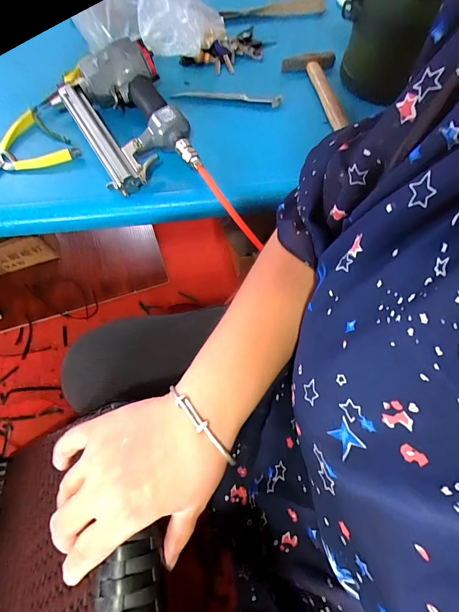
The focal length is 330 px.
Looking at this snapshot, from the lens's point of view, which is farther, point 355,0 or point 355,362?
point 355,0

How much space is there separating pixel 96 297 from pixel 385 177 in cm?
91.5

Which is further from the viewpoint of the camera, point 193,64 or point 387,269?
point 193,64

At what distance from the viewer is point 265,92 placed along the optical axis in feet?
2.42

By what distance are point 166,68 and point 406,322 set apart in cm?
62.8

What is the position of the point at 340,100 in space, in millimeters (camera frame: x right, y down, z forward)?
(184, -344, 545)

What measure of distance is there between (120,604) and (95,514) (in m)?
0.06

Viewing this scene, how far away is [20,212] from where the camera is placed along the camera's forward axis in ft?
1.48

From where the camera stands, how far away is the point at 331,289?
222 millimetres

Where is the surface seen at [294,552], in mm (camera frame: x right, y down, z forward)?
(52, 196, 260)

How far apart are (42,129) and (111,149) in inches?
5.76

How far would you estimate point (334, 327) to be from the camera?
204 millimetres

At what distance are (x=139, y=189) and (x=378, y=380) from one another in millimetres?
413

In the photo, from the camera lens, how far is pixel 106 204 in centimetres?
45.6

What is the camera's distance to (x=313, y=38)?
0.69 m

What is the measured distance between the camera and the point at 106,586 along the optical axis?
0.21 m

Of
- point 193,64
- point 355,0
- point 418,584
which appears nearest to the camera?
point 418,584

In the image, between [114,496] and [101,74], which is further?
[101,74]

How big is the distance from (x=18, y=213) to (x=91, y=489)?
15.72 inches

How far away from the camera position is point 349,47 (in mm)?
505

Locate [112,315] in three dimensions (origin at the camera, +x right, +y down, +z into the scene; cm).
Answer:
(-33.8, 2.8, 94.5)

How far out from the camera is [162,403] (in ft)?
0.79

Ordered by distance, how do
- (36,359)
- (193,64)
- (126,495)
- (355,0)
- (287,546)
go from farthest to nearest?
(36,359)
(193,64)
(355,0)
(287,546)
(126,495)
